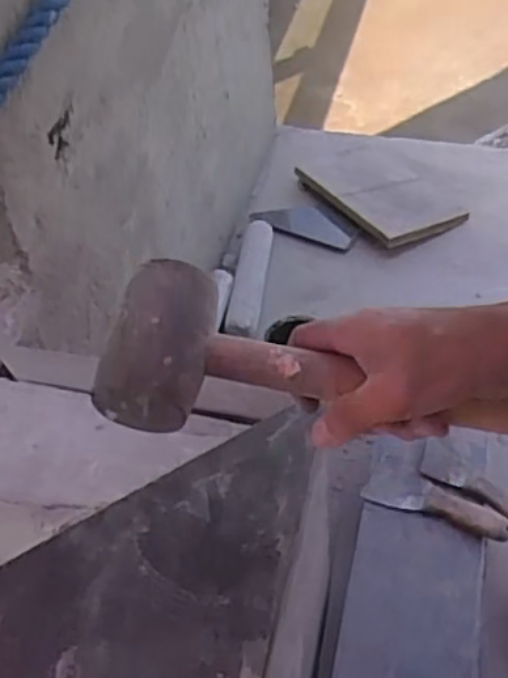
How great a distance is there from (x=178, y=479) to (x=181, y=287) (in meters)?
0.178

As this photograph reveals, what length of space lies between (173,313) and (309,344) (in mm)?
86

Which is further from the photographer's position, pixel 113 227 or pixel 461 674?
pixel 113 227

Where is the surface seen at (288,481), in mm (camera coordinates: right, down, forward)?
(27, 107, 565)

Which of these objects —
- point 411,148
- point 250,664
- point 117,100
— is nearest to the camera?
point 250,664

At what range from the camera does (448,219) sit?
1.390m

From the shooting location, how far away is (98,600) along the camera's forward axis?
20.45 inches

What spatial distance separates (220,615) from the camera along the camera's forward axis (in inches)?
19.77

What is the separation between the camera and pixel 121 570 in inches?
20.96

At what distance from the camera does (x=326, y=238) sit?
4.662 feet

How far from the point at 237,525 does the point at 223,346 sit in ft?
0.517

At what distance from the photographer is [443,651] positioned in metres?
0.809

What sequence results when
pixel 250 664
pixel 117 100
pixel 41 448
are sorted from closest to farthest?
pixel 250 664 → pixel 41 448 → pixel 117 100

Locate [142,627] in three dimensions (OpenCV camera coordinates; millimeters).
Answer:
(-72, 189, 502)

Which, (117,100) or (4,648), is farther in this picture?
(117,100)

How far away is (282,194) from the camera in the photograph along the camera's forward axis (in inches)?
59.04

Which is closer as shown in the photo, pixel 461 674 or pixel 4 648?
pixel 4 648

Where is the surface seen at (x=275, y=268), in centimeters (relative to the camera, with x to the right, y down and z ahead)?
(4.2, -12.5, 136.2)

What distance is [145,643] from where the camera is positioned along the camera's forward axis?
49.3 cm

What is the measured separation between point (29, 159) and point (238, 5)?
68.0cm

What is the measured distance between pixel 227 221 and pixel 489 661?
0.843 m

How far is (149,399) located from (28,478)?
236 millimetres

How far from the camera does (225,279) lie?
1.339m
